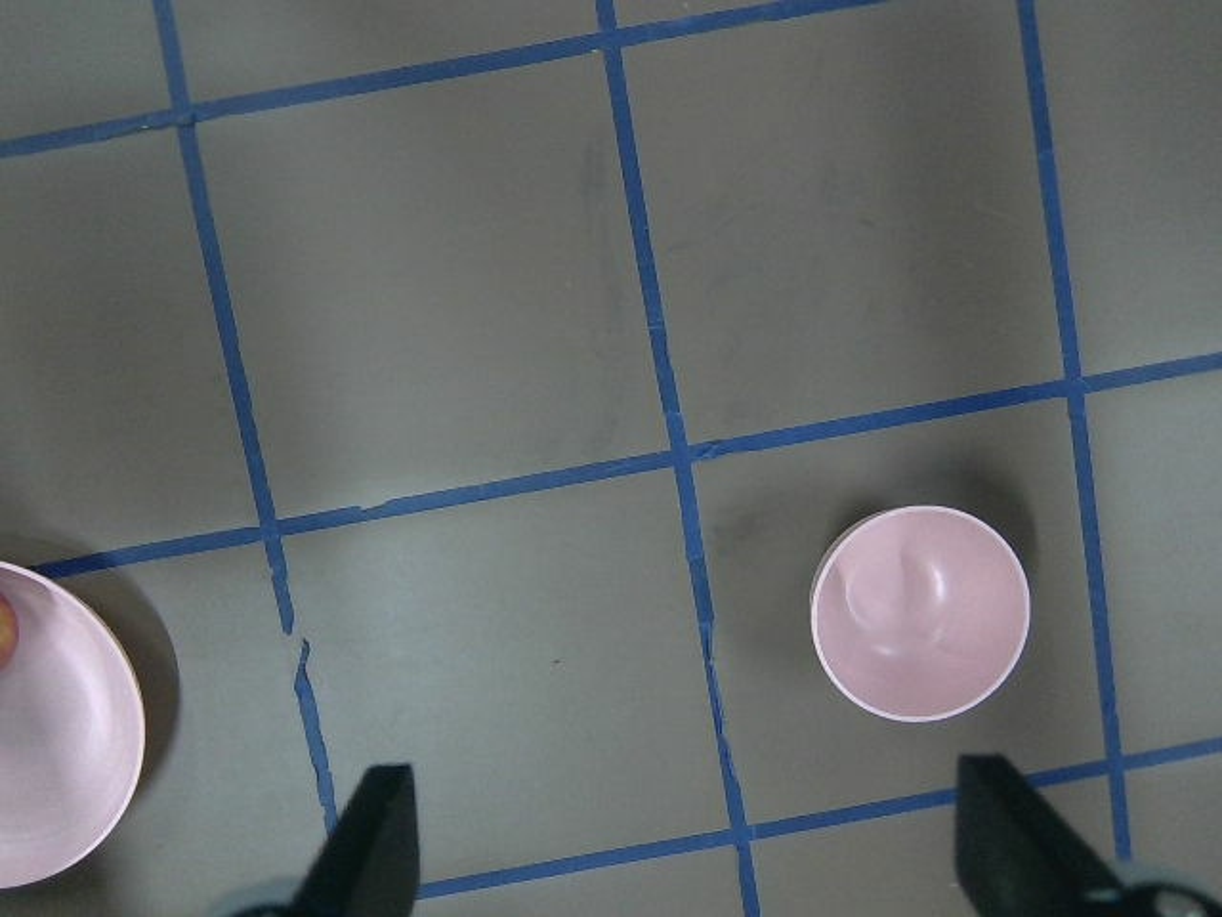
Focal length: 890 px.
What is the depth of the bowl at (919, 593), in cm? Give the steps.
Real size ≈ 11.7 cm
Opposite edges: (812, 614), (1028, 614)
Apparent size = 1028 - 812 = 216 px
Depth = focal length × real size / apparent size = 890 × 11.7 / 216 = 48.2 cm
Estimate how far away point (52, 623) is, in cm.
51.3
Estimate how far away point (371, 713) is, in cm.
53.3
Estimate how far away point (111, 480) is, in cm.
51.3
